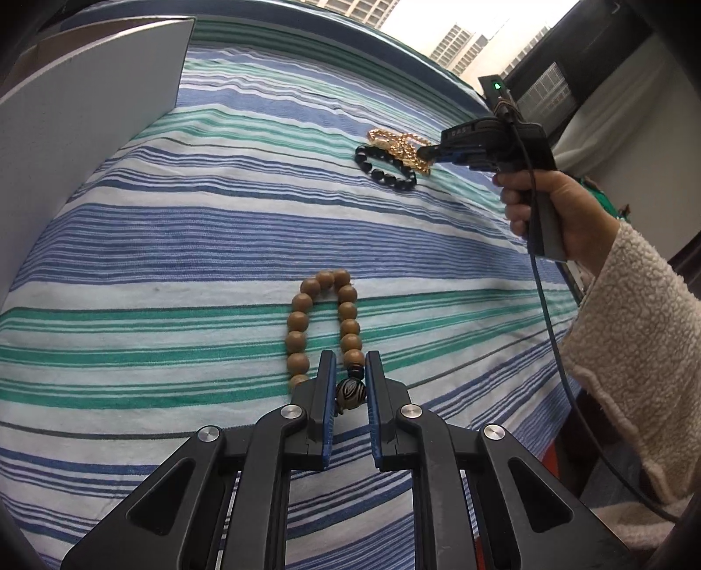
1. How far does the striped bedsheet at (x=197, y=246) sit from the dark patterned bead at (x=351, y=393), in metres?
0.115
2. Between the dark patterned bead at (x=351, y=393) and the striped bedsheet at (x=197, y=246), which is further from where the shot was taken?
striped bedsheet
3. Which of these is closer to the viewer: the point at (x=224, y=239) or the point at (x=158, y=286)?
point at (x=158, y=286)
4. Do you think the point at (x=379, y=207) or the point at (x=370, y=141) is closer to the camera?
point at (x=379, y=207)
